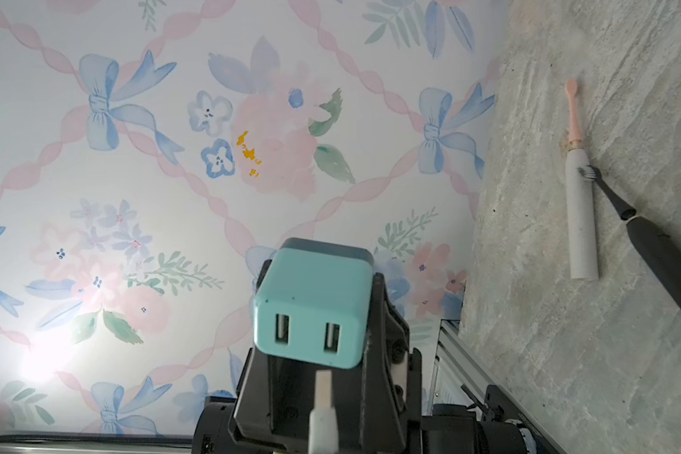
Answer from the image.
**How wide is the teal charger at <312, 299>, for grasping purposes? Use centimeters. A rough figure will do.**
4

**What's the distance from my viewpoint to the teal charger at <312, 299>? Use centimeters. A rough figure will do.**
13

